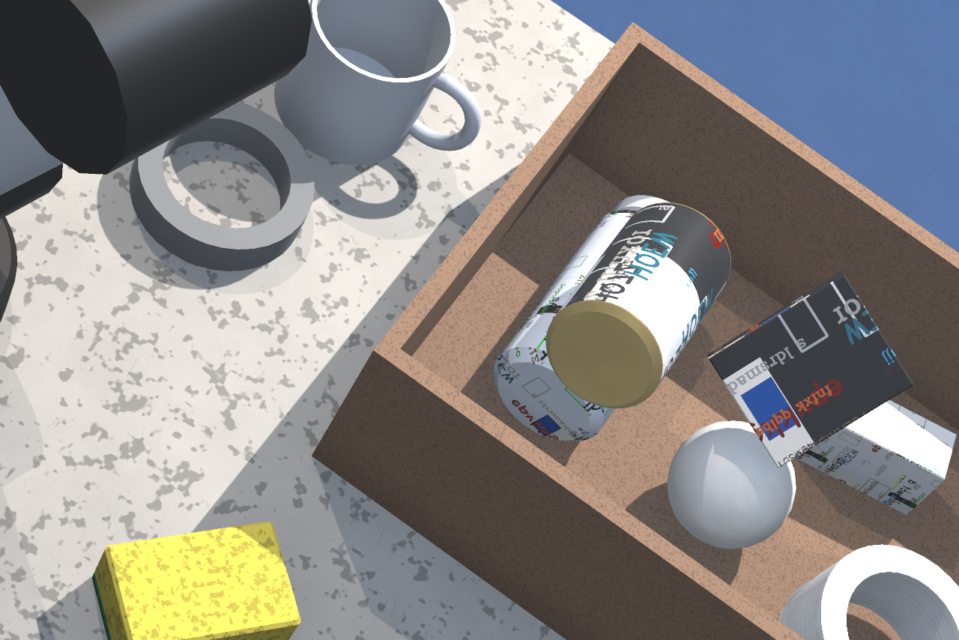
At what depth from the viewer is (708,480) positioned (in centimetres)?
132.2

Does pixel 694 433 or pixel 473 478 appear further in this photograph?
pixel 694 433

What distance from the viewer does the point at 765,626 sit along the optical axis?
121.6 centimetres

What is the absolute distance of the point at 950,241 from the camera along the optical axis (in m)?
2.498

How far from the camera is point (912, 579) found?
1.330m

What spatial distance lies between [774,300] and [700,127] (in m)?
0.134

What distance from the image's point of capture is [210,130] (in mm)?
1395

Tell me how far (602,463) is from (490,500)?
0.135 m

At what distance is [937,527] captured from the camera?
1.434 meters

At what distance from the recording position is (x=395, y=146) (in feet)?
4.713

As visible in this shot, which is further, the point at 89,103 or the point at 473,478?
the point at 473,478

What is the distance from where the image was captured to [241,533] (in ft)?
4.061

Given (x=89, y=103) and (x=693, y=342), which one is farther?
(x=693, y=342)

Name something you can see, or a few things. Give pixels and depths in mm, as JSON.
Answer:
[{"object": "can", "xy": [638, 306], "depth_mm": 1240}]

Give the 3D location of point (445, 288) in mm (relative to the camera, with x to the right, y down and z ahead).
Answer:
(-18, -17, 1258)

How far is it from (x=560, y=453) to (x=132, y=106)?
500 millimetres

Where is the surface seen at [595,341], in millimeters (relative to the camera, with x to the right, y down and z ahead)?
(61, 11, 1246)

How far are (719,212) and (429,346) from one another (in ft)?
0.687
